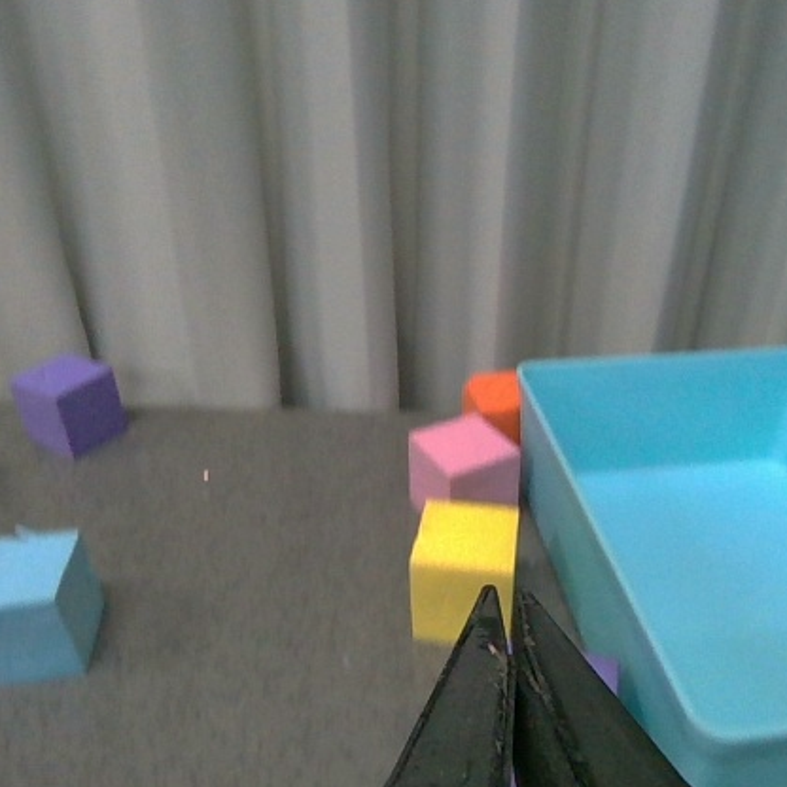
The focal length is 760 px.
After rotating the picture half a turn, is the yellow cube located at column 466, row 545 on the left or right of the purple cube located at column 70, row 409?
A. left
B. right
A.
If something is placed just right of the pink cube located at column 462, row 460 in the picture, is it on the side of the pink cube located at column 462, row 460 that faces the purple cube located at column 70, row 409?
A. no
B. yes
A.
